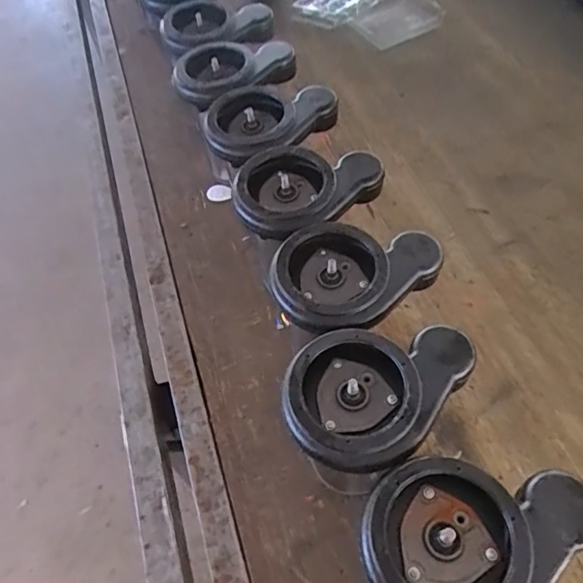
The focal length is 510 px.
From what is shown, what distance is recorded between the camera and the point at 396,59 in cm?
102.5

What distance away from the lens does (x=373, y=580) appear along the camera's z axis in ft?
1.15

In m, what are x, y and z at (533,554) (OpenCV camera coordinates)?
(0.165, 0.180, 0.348)

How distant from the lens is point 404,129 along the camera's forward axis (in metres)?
0.89

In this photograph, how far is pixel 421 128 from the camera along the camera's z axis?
35.20 inches

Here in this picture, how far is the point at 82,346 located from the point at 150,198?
930 mm

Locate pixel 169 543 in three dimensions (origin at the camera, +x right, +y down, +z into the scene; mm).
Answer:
(-127, 263, 532)

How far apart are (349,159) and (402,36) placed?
635 mm

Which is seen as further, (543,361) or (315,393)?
(543,361)

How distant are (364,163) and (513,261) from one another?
28.8 cm

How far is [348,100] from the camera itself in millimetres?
931

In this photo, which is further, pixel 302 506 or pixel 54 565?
pixel 54 565

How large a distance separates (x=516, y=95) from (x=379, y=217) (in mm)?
410

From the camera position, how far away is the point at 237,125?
0.68 metres

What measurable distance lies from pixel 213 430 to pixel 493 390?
337 millimetres

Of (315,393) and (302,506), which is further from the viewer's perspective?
(302,506)

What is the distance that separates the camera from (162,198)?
0.84 metres

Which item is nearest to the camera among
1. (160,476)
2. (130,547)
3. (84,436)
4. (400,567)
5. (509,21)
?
(400,567)

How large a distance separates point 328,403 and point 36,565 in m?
1.30

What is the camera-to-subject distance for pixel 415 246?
51.0 cm

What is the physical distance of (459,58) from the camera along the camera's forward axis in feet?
3.38

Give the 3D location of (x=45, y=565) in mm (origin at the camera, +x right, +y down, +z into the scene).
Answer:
(-646, 721, 1338)

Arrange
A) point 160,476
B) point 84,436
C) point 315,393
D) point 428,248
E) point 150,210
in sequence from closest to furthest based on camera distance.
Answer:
1. point 315,393
2. point 428,248
3. point 160,476
4. point 150,210
5. point 84,436
